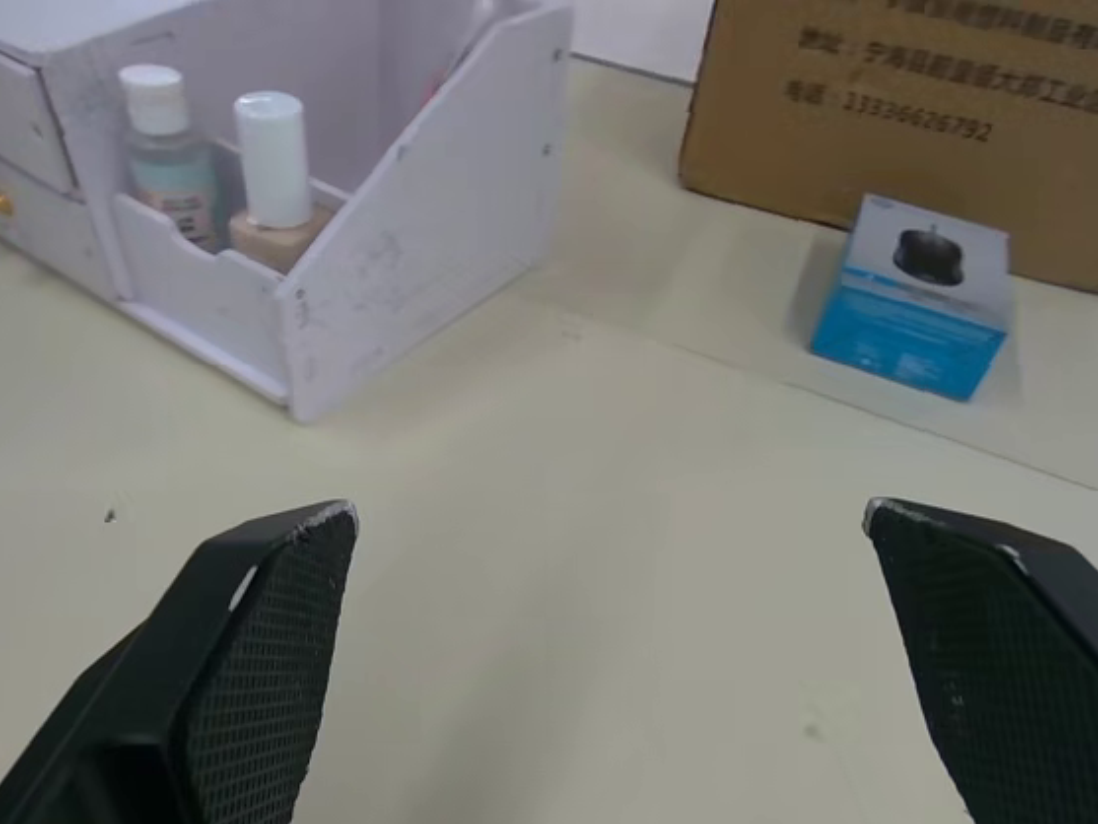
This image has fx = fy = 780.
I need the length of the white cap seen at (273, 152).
~1.9 inches
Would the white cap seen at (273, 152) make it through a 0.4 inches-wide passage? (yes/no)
no
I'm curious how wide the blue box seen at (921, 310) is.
~3.2 inches
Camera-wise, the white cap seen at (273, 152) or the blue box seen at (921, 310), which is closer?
the white cap
